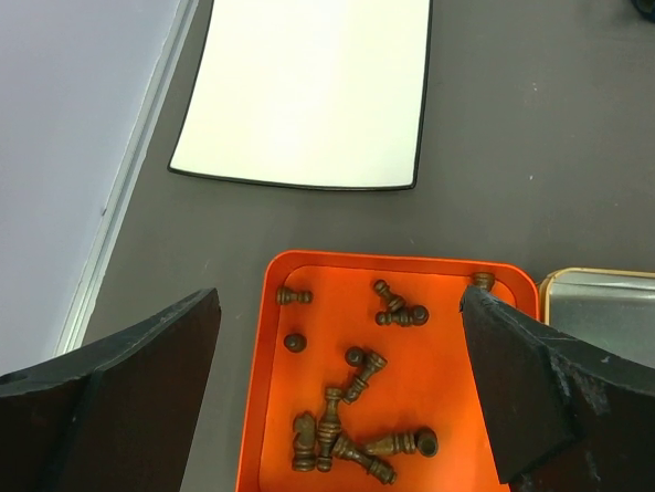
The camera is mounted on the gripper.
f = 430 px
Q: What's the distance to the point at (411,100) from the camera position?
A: 0.366 metres
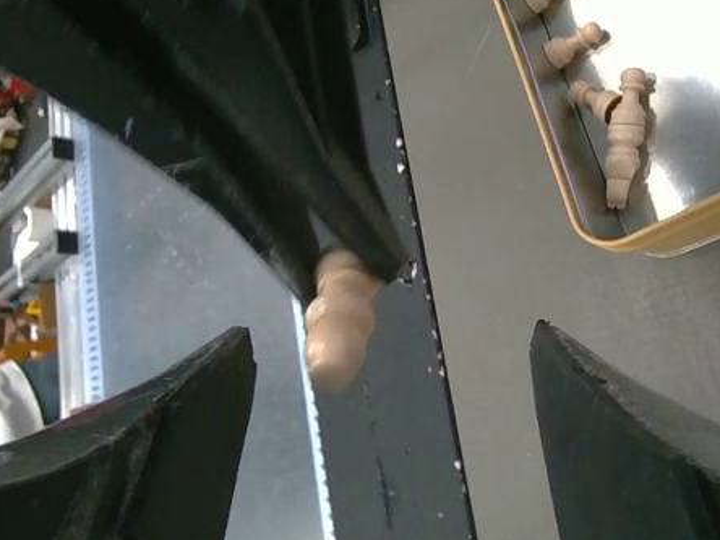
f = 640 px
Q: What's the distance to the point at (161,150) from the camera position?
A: 0.126 metres
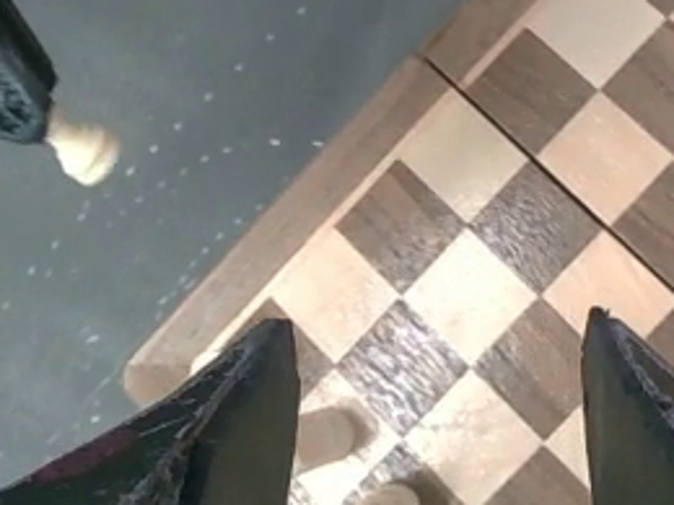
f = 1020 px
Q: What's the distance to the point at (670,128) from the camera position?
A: 0.290 metres
